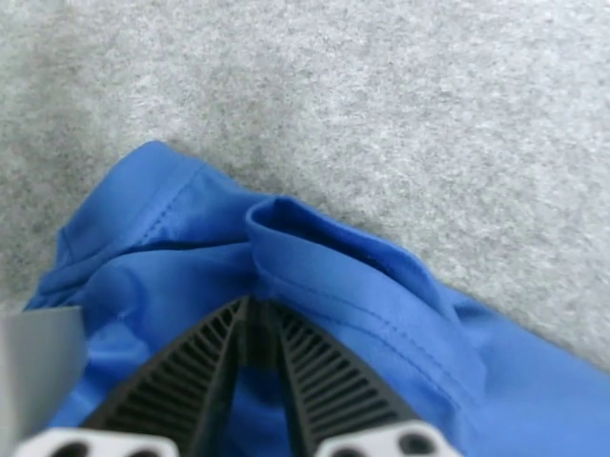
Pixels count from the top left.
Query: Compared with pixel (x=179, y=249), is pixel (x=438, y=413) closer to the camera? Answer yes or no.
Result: Yes.
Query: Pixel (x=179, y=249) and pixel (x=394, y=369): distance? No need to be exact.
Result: Between pixel (x=179, y=249) and pixel (x=394, y=369), the distance is 0.08 metres.
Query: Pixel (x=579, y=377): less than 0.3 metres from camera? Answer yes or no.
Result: Yes.
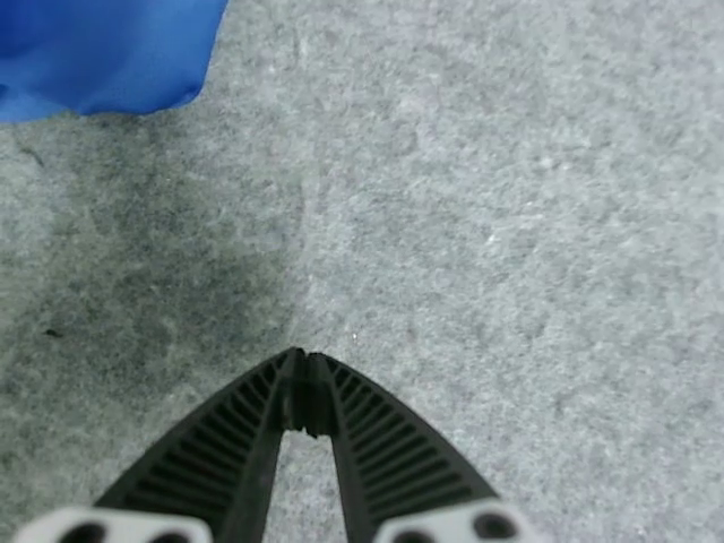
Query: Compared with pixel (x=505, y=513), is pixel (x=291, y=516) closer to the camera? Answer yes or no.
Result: No.
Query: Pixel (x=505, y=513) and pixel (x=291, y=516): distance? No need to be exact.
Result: Between pixel (x=505, y=513) and pixel (x=291, y=516), the distance is 0.11 metres.
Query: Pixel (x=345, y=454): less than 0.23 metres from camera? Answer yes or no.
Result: Yes.
